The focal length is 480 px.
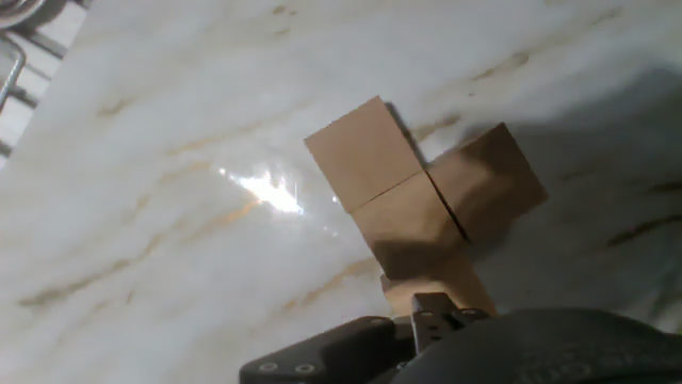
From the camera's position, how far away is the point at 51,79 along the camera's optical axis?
40.1 cm

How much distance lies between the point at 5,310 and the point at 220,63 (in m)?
0.29

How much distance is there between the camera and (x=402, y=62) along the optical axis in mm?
369

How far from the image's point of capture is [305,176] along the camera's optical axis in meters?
0.38

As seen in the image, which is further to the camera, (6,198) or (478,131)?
(6,198)

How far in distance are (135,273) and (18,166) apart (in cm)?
13.6

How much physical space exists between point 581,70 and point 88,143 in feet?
1.28

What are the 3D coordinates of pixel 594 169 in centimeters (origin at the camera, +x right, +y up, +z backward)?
(18.2, 1.8, -35.9)

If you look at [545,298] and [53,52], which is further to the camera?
[53,52]

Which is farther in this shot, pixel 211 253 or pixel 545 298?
pixel 211 253

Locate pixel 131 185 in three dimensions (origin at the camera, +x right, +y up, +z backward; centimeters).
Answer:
(-17.9, 0.7, -40.0)

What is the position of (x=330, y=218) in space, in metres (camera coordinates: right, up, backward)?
(-0.014, -0.019, -0.384)

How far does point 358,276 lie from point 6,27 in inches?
14.02

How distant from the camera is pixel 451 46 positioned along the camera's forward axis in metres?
0.36

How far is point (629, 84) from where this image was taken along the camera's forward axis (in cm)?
35.2

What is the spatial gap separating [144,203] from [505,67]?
1.005ft

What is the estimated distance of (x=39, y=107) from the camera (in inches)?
15.90

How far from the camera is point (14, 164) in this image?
0.41 m

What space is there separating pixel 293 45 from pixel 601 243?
27.9 cm

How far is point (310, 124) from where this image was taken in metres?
0.38

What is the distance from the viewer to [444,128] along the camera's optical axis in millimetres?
369
